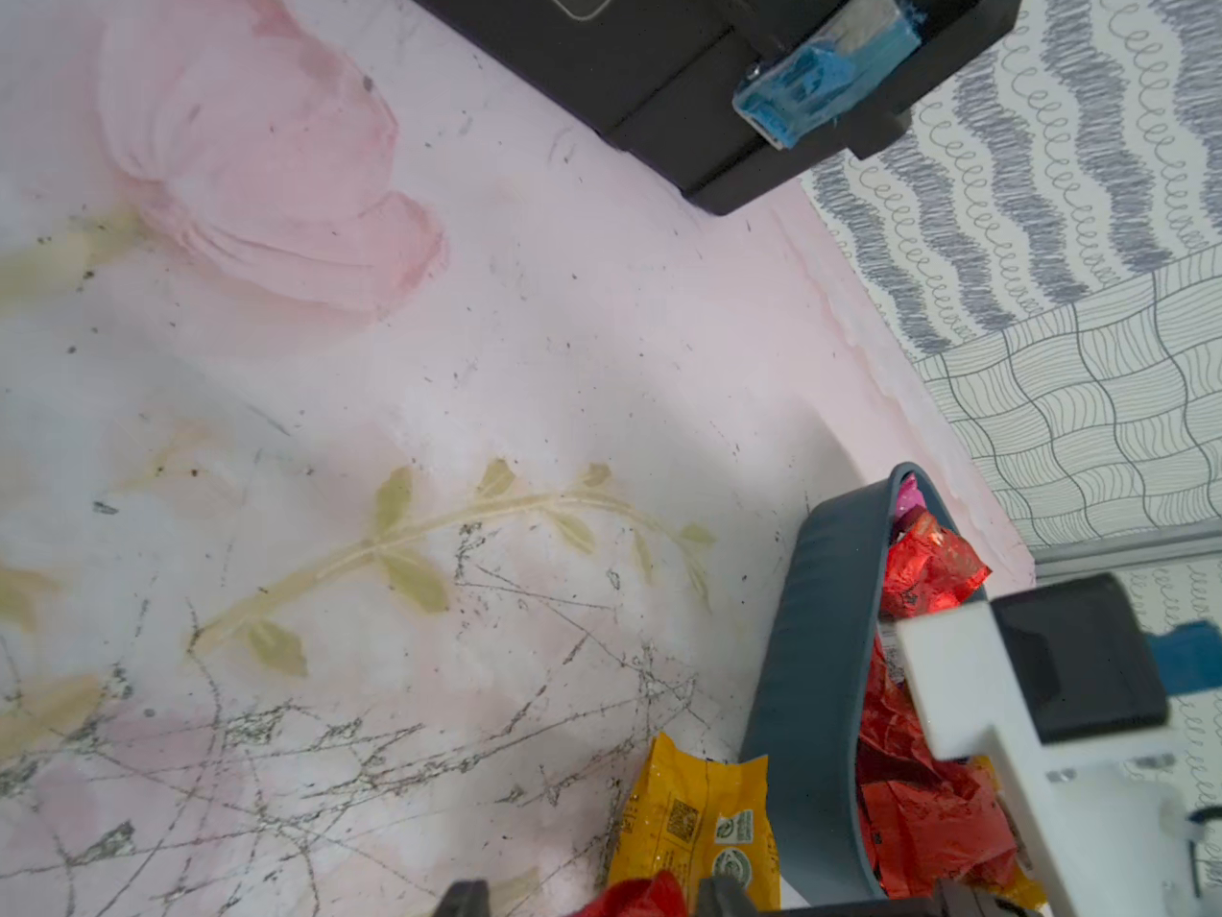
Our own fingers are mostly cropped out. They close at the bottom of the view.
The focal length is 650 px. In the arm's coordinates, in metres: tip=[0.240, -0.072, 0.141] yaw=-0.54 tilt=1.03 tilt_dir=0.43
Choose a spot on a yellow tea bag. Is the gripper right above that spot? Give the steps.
Yellow tea bag: pixel (688, 825)
Where the gripper would land: (291, 851)
Offset right in the picture ≈ 0.139 m
Offset up in the picture ≈ 0.002 m
Picture right, in the arm's axes = (cos(yaw), sin(yaw)) = (cos(-0.54), sin(-0.54)) = (0.858, -0.514)
Picture up, in the arm's axes = (-sin(yaw), cos(yaw)) = (0.514, 0.858)
Move = offset right × picture right + offset up × picture up = 0.139 × (0.858, -0.514) + 0.002 × (0.514, 0.858) = (0.120, -0.070) m
New position = tip + move = (0.240, -0.072) + (0.120, -0.070) = (0.360, -0.142) m
Distance to move = √(0.120² + (-0.070)²) = 0.139 m
Lined up (within 0.02 m)? 0.139 ≥ 0.02, so no
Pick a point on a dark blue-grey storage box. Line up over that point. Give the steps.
Dark blue-grey storage box: pixel (808, 686)
Where the gripper would land: (291, 851)
Offset right in the picture ≈ 0.222 m
Offset up in the picture ≈ 0.058 m
Picture right, in the arm's axes = (cos(yaw), sin(yaw)) = (cos(-0.54), sin(-0.54)) = (0.858, -0.514)
Picture up, in the arm's axes = (-sin(yaw), cos(yaw)) = (0.514, 0.858)
Move = offset right × picture right + offset up × picture up = 0.222 × (0.858, -0.514) + 0.058 × (0.514, 0.858) = (0.220, -0.064) m
New position = tip + move = (0.240, -0.072) + (0.220, -0.064) = (0.460, -0.136) m
Distance to move = √(0.220² + (-0.064)²) = 0.229 m
Lined up already (within 0.02 m)? 0.229 ≥ 0.02, so no
